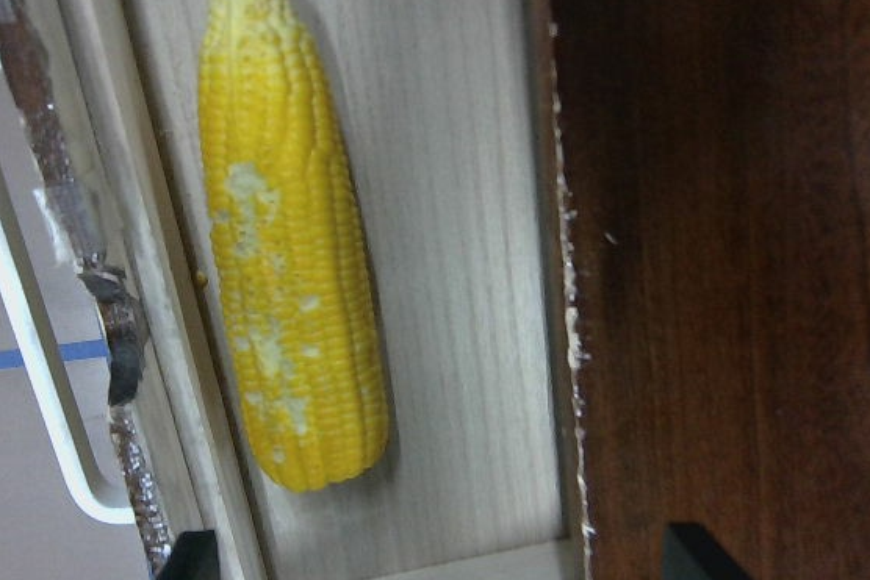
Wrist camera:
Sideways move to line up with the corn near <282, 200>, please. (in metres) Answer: left 0.042 m
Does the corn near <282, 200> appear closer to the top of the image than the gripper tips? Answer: yes
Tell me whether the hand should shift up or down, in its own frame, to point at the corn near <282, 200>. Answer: up
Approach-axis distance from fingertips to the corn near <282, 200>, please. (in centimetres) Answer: 6.7 cm
